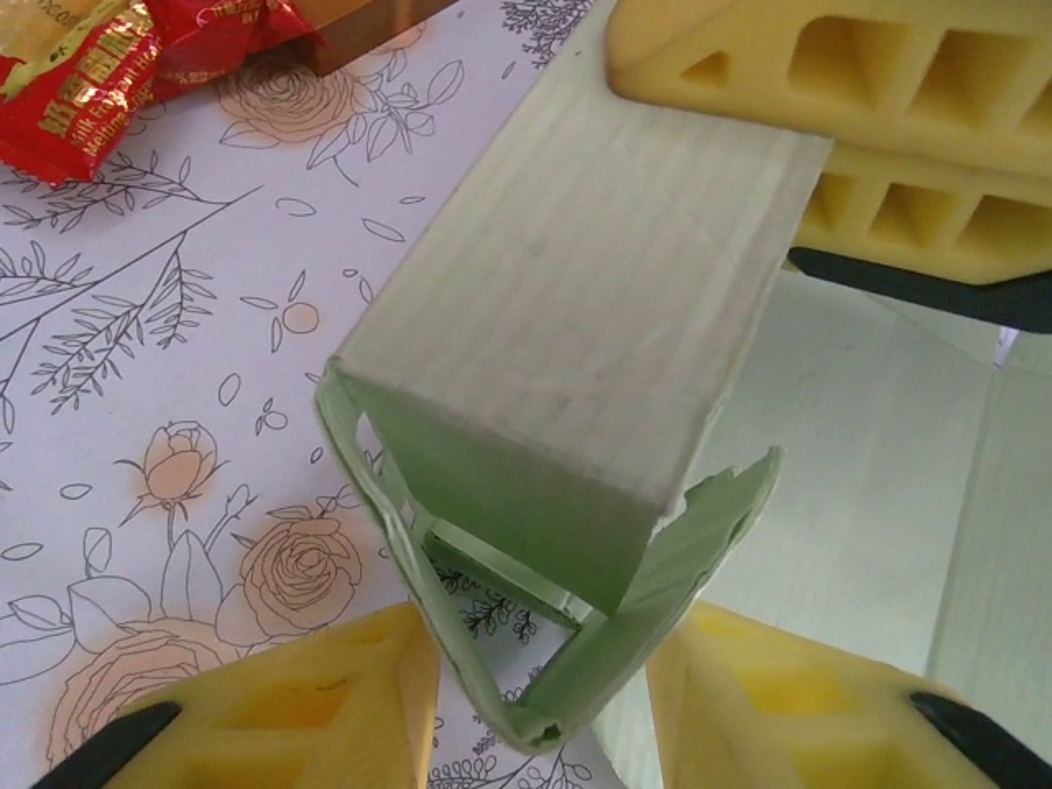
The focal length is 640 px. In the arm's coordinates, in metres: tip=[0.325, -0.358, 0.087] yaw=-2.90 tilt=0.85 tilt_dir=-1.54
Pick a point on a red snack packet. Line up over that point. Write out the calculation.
Red snack packet: pixel (155, 50)
Where the gripper would land: (479, 636)
Error right in the picture ≈ -0.088 m
Error up in the picture ≈ 0.135 m
Picture right, in the arm's axes = (cos(yaw), sin(yaw)) = (cos(-2.90), sin(-2.90)) = (-0.971, -0.239)
Picture up, in the arm's axes = (-sin(yaw), cos(yaw)) = (0.239, -0.971)
Move = error right * picture right + error up * picture up = -0.088 * (-0.971, -0.239) + 0.135 * (0.239, -0.971) = (0.118, -0.110) m
New position = tip + move = (0.325, -0.358) + (0.118, -0.110) = (0.443, -0.468) m
Distance to move = sqrt(0.118^2 + (-0.110)^2) = 0.161 m
Lined up before moving (within 0.02 m)? 0.161 >= 0.02, so no
